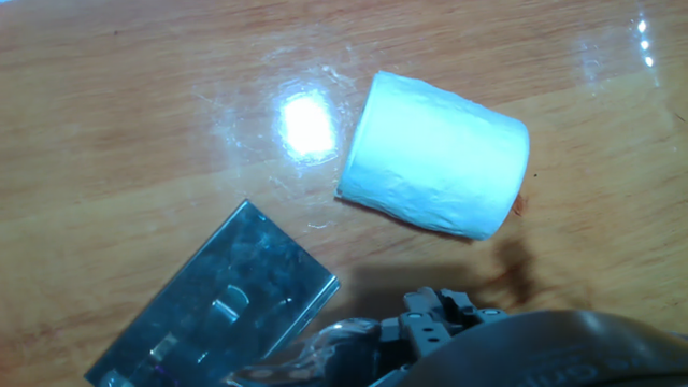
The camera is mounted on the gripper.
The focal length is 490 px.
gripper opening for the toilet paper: 0.110 m
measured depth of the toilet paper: 0.307 m
